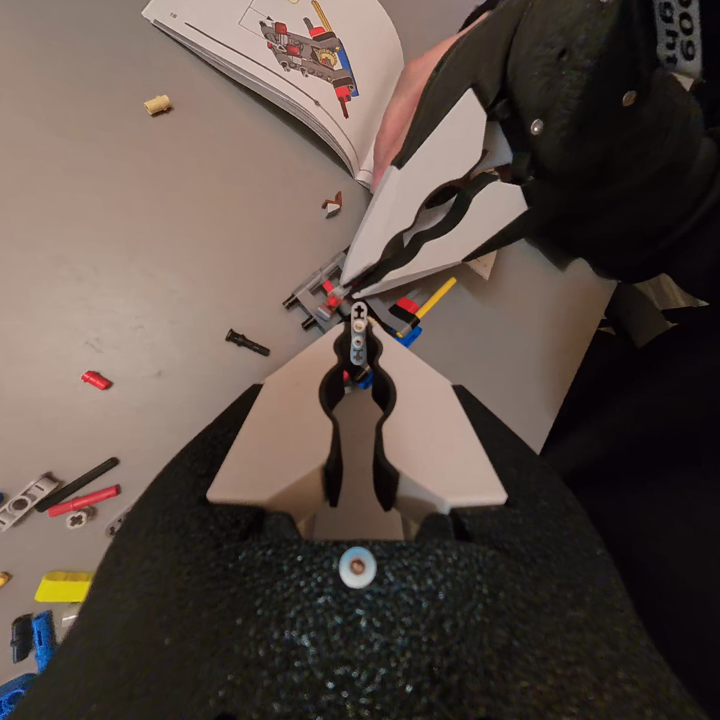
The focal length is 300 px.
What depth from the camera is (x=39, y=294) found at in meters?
0.14

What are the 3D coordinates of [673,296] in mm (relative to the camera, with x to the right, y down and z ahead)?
(815, -166, 786)

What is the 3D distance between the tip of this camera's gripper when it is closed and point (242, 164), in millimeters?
123

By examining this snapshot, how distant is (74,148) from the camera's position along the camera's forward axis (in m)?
0.14

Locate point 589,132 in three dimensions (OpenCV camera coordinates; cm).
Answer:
(10.4, -10.3, 13.7)

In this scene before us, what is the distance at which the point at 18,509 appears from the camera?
0.415 ft

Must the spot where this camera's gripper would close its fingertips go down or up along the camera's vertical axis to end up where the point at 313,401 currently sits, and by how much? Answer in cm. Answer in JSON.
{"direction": "down", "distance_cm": 2.7}

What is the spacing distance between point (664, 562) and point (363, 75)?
0.38 m

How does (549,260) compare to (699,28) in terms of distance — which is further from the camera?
(549,260)

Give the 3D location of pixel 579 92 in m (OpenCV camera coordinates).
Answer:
(0.093, -0.113, 0.128)

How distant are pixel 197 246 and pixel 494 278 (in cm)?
22.9

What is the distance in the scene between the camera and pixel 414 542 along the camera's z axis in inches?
2.17

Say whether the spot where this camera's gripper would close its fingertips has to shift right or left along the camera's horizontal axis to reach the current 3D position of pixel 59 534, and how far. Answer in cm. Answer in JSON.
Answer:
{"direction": "left", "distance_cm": 13.5}

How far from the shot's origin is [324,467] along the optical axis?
0.231 ft

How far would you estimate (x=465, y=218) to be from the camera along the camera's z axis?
0.15 meters

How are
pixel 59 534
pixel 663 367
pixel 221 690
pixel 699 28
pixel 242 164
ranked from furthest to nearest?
1. pixel 663 367
2. pixel 242 164
3. pixel 59 534
4. pixel 699 28
5. pixel 221 690

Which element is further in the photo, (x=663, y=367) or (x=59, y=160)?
(x=663, y=367)

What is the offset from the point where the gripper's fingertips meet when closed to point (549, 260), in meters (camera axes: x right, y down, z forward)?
(0.186, -0.084, 0.143)

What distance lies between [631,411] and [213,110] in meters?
0.38

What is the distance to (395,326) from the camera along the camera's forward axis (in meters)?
0.19

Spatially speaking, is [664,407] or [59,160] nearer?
[59,160]

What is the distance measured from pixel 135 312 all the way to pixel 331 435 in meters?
0.13

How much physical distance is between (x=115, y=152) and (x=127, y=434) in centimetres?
13.9

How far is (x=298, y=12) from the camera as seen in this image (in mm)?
175

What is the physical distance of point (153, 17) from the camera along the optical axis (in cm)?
15.7

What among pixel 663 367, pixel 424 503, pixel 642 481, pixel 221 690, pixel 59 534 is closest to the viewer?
pixel 221 690

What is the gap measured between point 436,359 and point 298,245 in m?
0.13
